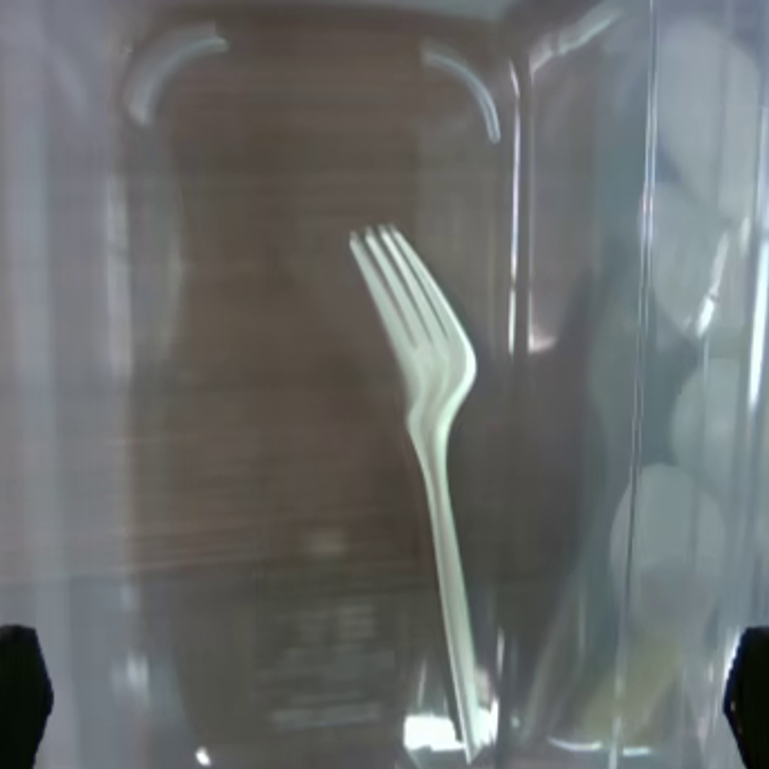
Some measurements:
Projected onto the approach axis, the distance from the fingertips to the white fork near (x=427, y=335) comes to 13.3 centimeters.
